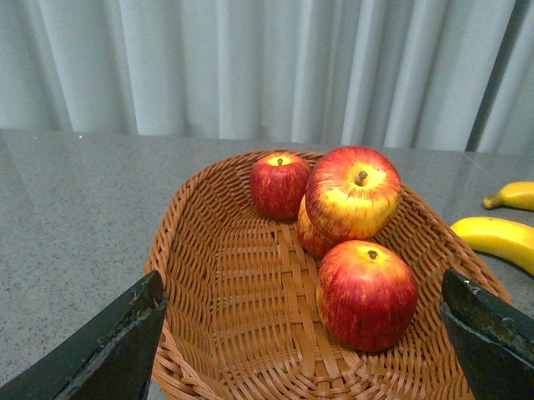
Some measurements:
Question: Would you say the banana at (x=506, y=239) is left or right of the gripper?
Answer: Right.

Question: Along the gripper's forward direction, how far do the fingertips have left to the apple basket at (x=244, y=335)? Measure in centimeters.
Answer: 8.6 cm.

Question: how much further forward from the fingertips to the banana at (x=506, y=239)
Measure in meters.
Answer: 0.199 m.

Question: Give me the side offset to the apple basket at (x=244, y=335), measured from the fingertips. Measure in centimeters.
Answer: Left 2.5 cm.

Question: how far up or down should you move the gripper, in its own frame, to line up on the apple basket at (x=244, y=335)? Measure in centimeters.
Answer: Down 13.7 cm.

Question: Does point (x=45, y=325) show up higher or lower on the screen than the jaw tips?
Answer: Lower.

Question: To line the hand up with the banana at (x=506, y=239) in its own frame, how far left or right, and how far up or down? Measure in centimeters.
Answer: Right 24.0 cm, then down 13.2 cm.

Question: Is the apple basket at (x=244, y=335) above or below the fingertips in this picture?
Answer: Below.

